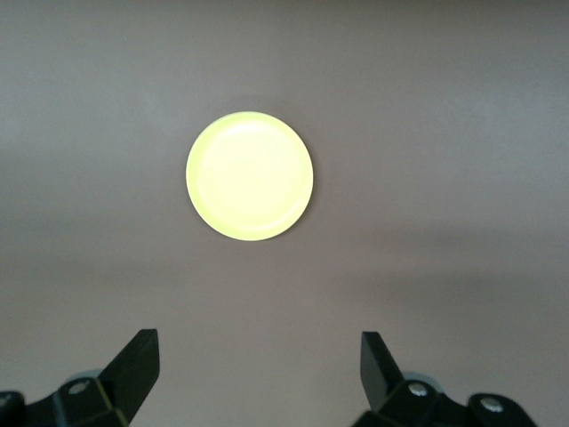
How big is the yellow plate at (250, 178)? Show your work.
True size ~ 18.5 cm
Edges: (249, 112), (249, 240)
Size in the image = 240 - 112 = 128 px
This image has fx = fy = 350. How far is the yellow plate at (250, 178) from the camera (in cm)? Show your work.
Depth = focal length * true size / size in the image = 350 * 18.5 / 128 = 50.6 cm
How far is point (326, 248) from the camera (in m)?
0.517
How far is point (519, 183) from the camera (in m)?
0.486
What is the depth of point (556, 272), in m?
0.499
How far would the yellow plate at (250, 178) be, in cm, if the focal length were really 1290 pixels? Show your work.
Depth = focal length * true size / size in the image = 1290 * 18.5 / 128 = 186.4 cm
